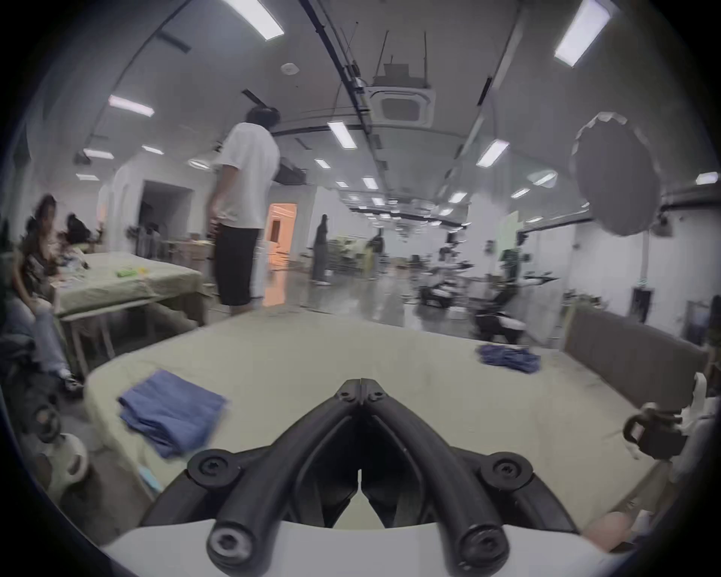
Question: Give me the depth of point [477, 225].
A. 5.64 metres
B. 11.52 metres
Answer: A

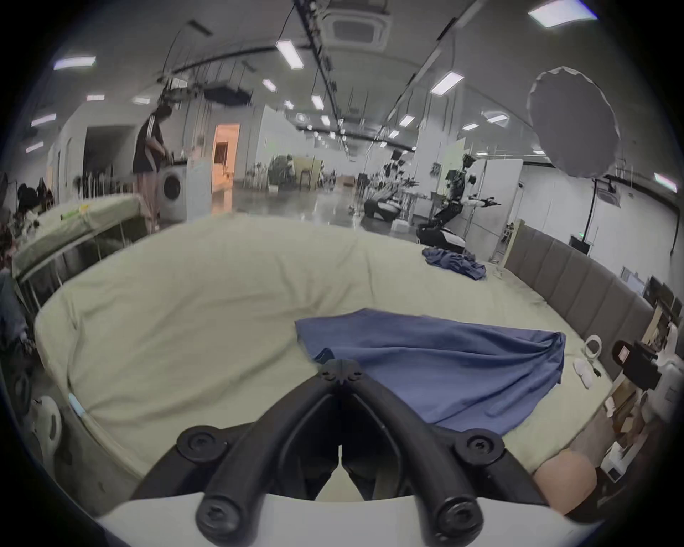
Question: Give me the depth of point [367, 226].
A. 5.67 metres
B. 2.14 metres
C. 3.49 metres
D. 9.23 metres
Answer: C

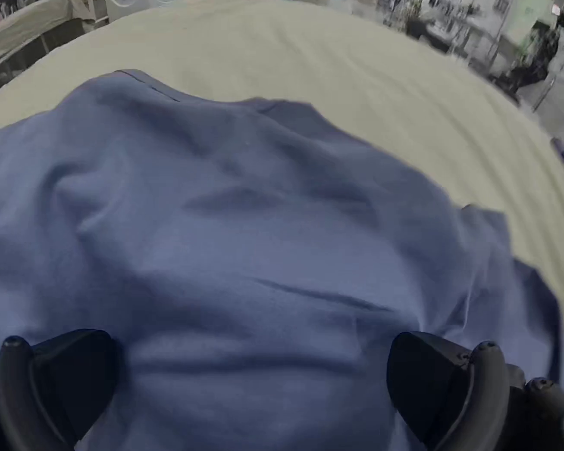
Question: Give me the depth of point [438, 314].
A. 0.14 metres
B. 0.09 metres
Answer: A

